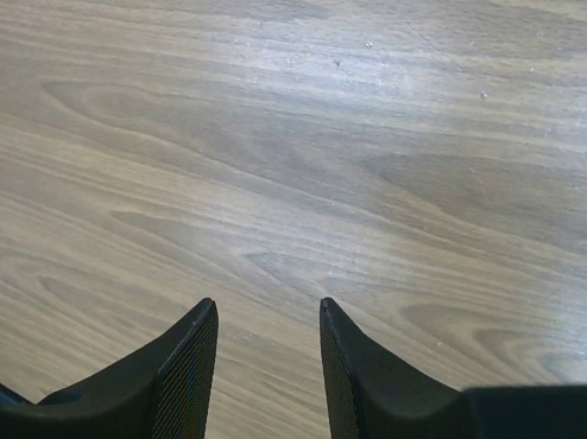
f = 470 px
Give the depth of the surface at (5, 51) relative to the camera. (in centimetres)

Roughly 31.2 cm.

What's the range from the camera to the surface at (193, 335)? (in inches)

Maybe 4.3 in.

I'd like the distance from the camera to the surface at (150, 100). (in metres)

Roughly 0.273 m from the viewpoint.

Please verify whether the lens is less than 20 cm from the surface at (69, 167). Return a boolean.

False

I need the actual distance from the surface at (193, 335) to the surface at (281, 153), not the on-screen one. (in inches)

Best guess: 5.9 in.

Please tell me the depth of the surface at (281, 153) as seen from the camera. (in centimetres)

It's 24.6 cm away.

